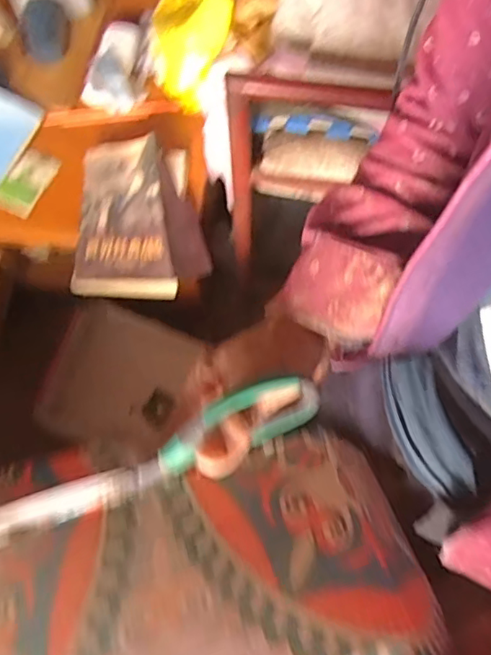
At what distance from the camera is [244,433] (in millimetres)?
355

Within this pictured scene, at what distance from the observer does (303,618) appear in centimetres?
32.1

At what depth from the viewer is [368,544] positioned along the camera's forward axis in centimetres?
34.7

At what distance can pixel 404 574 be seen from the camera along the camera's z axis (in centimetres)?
34.0

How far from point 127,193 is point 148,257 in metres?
0.119

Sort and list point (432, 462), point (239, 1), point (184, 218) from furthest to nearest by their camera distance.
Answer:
1. point (184, 218)
2. point (239, 1)
3. point (432, 462)

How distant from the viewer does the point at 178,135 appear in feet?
3.575

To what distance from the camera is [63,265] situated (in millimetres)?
1293

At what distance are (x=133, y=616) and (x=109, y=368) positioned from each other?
1077 millimetres

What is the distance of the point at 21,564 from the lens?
0.352 meters

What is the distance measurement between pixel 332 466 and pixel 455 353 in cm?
11.6

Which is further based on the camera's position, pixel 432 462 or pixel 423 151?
pixel 432 462

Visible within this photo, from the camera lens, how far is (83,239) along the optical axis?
0.977 m

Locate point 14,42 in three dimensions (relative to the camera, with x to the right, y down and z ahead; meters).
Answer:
(-0.444, -0.550, 1.073)

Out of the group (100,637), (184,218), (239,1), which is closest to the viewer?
(100,637)

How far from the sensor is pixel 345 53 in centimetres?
74.0

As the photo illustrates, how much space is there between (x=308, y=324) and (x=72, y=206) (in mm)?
769

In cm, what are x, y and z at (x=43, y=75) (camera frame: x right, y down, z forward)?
(-39.3, -49.4, 109.2)

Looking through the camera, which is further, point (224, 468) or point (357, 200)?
point (357, 200)

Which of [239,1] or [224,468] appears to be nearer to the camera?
[224,468]

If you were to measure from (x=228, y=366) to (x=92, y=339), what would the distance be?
0.994m

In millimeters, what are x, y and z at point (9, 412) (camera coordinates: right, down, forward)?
(-507, 177, 1320)

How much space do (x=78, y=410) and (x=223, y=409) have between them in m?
1.099
